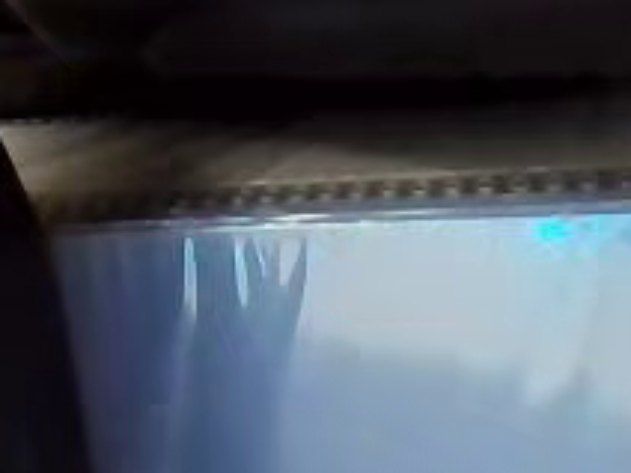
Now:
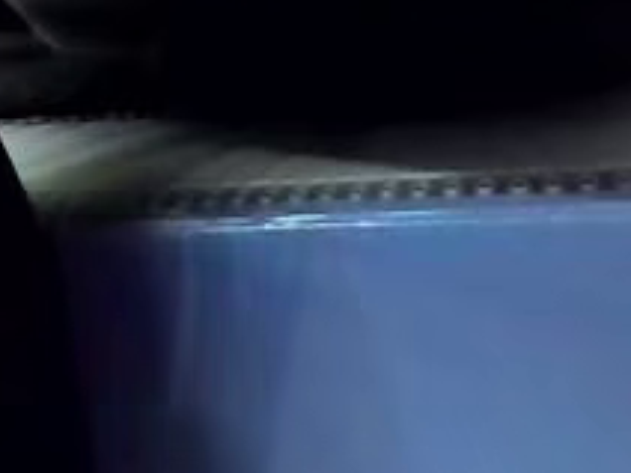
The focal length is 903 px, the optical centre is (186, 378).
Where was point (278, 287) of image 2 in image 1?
moved
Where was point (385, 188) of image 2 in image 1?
moved
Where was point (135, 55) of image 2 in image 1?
on the gripper
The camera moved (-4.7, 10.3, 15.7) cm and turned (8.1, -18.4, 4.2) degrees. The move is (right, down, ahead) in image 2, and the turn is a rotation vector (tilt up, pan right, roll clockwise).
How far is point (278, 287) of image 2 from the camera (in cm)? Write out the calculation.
Match in image 1: it moved, so can't triangulate
Estimated depth ≈ 7.3 cm
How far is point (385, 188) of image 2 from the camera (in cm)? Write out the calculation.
Match in image 1: it moved, so can't triangulate
Estimated depth ≈ 7.2 cm
